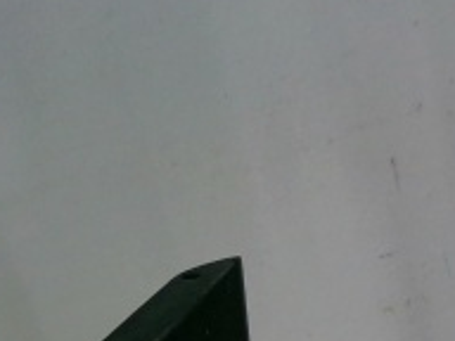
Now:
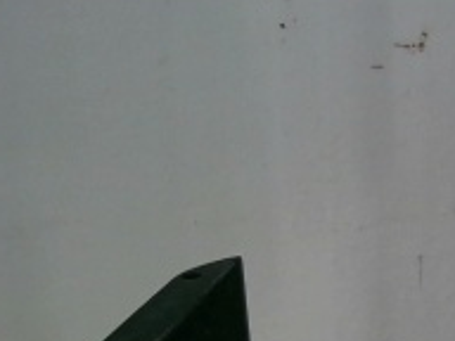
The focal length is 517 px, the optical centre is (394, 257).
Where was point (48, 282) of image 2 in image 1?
[51, 244]
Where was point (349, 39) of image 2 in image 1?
out of view
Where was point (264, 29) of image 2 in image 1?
out of view
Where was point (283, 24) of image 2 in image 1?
out of view
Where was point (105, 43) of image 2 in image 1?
[54, 6]
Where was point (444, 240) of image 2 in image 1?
[412, 139]
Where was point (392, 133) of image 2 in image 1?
[341, 42]
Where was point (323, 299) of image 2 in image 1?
[308, 217]
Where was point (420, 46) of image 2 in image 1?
out of view
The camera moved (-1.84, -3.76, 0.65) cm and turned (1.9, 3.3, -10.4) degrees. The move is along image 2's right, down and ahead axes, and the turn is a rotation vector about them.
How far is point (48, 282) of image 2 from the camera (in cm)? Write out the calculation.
Same point in image 1: (51, 244)
Lens distortion: small
Corrected for the turn = (51, 244) rotated by (-1.9, -3.3, 10.4) degrees = (14, 194)
Parallax in y = 194 - 282 = -88 px
Pixels from centre = 194 - 257 = -63 px
Depth = (focal length * move down - pixels from centre * move ahead) / parallax = (517 * (-3.76) - (-63) * 0.65) / (-88) = (-1943.92 - (-40.95)) / (-88) = -1902.97 / (-88) = 21.6 cm
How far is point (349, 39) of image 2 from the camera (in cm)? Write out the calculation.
Same point in image 1: out of view, so can't triangulate
Depth by eye ~ 21.0 cm
